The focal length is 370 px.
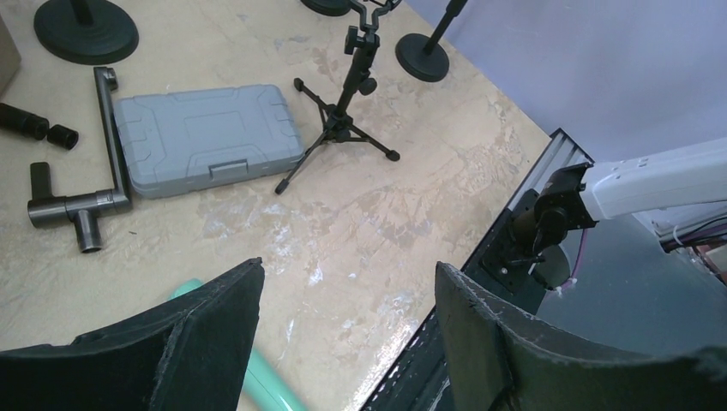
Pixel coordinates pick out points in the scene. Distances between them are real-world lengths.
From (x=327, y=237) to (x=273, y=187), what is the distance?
9.7 cm

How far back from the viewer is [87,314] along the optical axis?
0.357 m

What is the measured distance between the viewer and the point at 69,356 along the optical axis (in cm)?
5.0

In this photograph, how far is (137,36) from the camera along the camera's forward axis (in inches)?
19.59

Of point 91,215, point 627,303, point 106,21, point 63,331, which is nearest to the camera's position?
point 63,331

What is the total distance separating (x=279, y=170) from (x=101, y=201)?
19.5 cm

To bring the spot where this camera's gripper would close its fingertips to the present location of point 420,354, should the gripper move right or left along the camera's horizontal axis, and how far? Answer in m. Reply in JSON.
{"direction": "right", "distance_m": 0.072}

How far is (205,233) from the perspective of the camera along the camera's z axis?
429 mm

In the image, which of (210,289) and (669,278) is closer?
(210,289)

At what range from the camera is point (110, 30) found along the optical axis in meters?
0.478

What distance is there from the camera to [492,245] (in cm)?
55.9

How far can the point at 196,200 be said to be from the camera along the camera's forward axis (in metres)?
0.441

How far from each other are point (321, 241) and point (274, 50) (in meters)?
0.325

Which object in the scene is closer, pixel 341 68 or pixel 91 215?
pixel 91 215

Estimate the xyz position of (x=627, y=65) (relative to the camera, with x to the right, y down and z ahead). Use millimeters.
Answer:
(439, -244, 620)

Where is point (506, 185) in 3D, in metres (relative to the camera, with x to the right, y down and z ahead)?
(0.240, -0.041, 0.643)

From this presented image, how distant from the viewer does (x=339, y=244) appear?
1.590 feet

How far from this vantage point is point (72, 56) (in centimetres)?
45.3

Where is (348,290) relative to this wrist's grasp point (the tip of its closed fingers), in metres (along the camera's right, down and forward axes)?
(-0.018, 0.078, 0.314)

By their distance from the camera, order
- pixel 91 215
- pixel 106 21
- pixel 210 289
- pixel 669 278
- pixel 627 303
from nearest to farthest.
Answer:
pixel 210 289 → pixel 91 215 → pixel 106 21 → pixel 627 303 → pixel 669 278

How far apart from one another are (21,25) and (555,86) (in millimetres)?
836

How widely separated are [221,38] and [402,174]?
13.61 inches

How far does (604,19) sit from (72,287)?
82.4 centimetres

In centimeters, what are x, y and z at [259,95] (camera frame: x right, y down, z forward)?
(-14.3, -14.8, 47.8)

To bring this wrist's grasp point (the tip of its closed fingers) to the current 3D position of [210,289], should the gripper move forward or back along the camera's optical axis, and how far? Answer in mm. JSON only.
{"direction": "back", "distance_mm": 43}

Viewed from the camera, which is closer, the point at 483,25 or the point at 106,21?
the point at 106,21

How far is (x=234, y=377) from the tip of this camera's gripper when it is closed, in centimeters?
5.6
